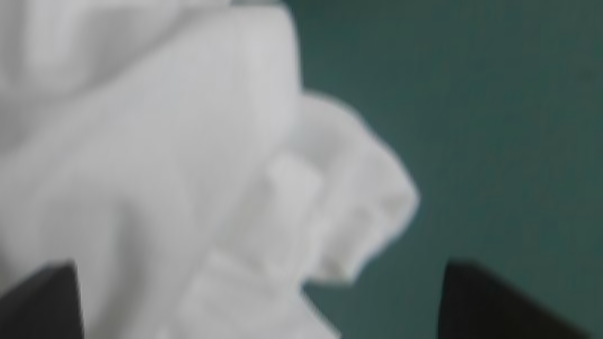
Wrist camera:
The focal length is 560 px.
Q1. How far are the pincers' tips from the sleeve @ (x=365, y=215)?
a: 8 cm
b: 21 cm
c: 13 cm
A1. c

